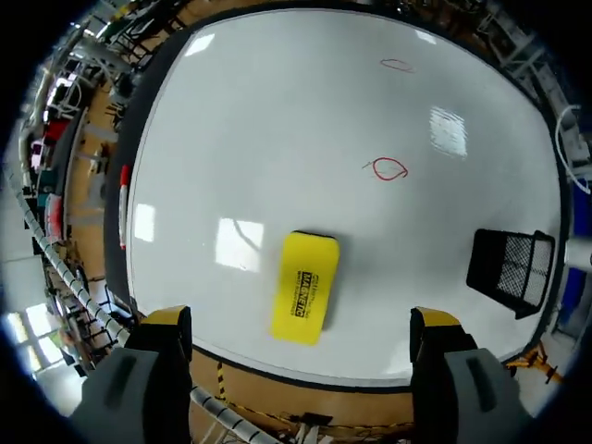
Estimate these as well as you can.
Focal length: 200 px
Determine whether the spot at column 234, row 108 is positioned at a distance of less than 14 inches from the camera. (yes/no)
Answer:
Yes.
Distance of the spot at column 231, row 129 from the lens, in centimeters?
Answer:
19.8 centimeters.
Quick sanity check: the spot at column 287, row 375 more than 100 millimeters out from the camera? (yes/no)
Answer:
Yes.
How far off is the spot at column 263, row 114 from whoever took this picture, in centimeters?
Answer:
19.3 centimeters.
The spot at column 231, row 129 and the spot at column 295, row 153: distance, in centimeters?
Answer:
8.5 centimeters.
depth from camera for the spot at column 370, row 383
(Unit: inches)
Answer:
7.4 inches.
